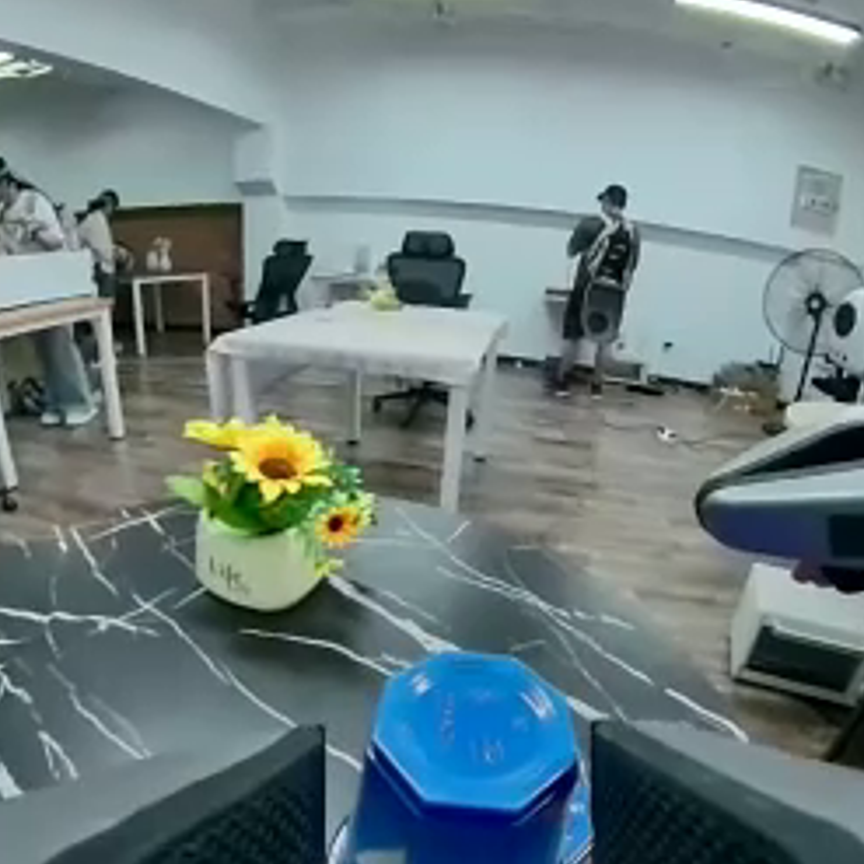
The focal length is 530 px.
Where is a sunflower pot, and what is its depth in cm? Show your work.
Location: (264, 575)
Opposite edges: (198, 558), (323, 576)
Size in pixels = √((323 − 198)² + (576 − 558)²) = 126 px
Physical size ≈ 12.2 cm
Distance = focal length × physical size / size in pixels = 530 × 12.2 / 126 = 51.3 cm
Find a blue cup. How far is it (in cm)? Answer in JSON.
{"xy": [449, 862], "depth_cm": 9.2}
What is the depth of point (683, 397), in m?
4.686
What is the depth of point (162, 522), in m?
0.607
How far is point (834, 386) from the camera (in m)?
3.292
